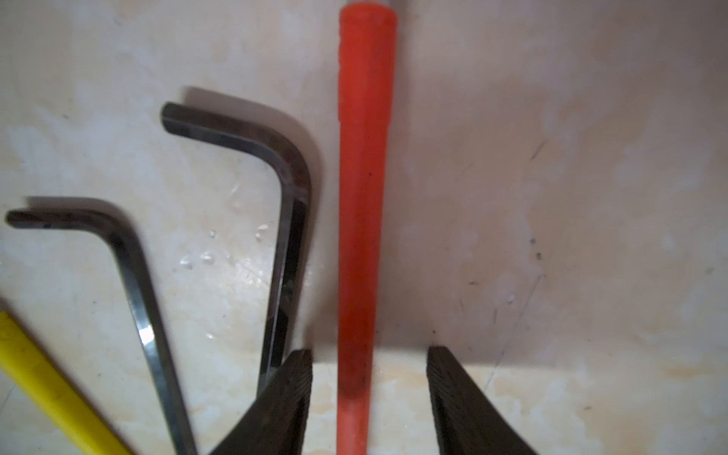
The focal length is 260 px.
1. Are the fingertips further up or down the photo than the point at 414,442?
The fingertips are further up in the photo.
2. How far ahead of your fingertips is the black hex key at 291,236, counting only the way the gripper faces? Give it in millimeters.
12 mm.
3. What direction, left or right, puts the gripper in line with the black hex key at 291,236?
Should be left.
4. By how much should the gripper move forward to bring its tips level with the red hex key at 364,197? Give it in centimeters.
Around 0.6 cm forward.
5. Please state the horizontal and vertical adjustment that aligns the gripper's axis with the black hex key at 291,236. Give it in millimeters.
The gripper should go 25 mm left and 46 mm up.
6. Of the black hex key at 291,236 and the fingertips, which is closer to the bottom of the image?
The fingertips are nearer the bottom of the image than the black hex key at 291,236.
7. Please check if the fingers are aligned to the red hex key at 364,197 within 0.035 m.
No
